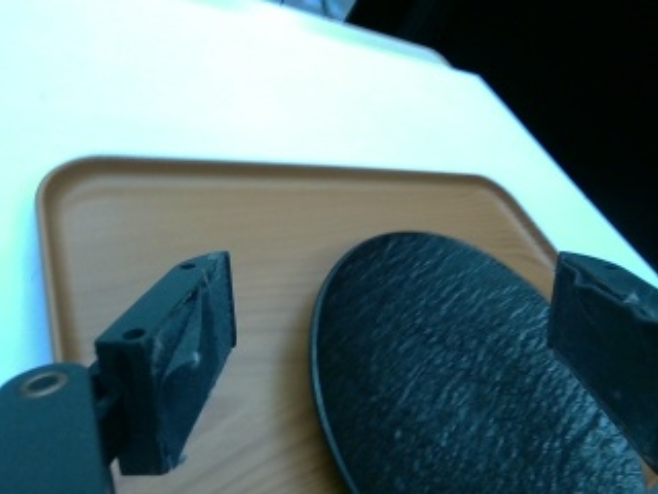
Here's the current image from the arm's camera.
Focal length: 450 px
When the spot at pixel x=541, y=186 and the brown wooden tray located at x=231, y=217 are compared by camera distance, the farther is the spot at pixel x=541, y=186.
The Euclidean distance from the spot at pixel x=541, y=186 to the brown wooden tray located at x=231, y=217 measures 0.401 meters.
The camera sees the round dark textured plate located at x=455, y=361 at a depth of 0.257 meters.
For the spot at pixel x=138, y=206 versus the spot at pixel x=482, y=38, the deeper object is the spot at pixel x=482, y=38.
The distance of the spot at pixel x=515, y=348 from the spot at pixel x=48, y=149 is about 0.296 meters.
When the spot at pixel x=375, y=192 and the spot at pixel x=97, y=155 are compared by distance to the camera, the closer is the spot at pixel x=97, y=155.
